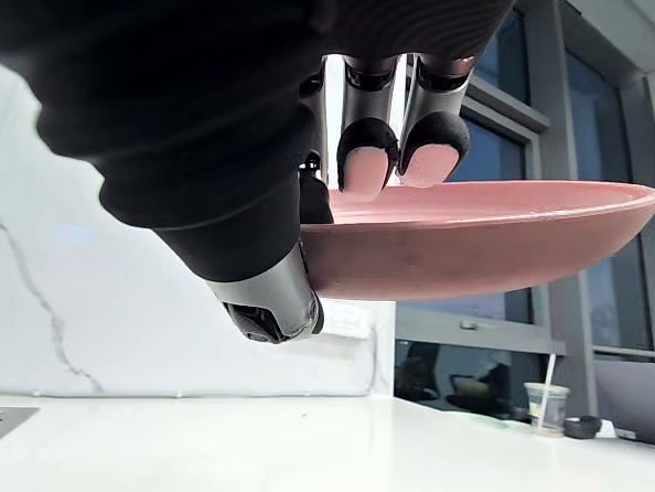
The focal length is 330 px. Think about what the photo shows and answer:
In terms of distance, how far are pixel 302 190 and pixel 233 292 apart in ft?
0.142

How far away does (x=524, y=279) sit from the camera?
102mm

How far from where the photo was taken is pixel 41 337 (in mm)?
459

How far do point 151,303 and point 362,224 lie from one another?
0.536m

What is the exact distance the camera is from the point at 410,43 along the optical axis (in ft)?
0.222

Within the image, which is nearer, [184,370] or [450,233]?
[450,233]

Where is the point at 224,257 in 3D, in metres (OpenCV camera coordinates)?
(-0.023, 0.002, 0.072)

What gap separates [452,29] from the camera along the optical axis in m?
0.064

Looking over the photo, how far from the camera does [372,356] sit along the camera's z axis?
73.2cm

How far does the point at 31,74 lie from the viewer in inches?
1.65

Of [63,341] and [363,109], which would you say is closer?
[363,109]

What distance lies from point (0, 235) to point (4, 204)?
4.6 centimetres

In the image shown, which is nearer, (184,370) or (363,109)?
(363,109)

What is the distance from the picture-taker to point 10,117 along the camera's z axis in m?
0.473

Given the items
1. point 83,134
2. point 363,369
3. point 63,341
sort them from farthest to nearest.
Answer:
point 363,369
point 63,341
point 83,134

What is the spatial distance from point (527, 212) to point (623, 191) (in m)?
0.057

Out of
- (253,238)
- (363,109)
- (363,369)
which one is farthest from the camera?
(363,369)

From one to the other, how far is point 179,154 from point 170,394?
0.585 metres

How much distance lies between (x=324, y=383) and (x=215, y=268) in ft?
2.137

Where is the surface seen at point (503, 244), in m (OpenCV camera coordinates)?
(0.049, 0.000, 0.095)

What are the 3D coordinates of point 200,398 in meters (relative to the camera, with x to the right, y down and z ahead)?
(-0.211, 0.254, 0.540)

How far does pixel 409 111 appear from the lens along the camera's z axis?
122 mm

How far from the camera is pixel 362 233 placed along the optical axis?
95mm
